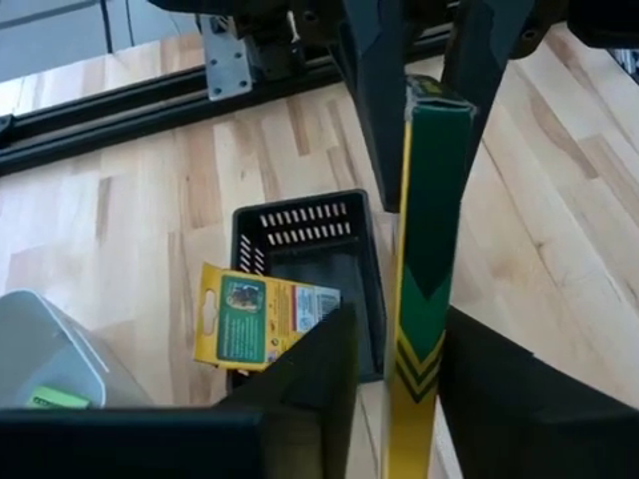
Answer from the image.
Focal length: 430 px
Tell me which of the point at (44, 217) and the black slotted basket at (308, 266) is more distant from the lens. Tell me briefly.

The point at (44, 217), by depth.

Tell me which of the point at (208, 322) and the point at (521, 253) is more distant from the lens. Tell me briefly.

The point at (521, 253), by depth.

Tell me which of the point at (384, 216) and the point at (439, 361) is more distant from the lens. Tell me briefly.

The point at (384, 216), by depth.

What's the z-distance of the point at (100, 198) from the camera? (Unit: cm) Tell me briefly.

Roughly 47.8 centimeters.

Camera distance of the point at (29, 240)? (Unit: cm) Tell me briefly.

Close to 46.7 centimeters.

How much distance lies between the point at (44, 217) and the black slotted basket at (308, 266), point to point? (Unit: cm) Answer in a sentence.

The distance is about 30.0 centimeters.

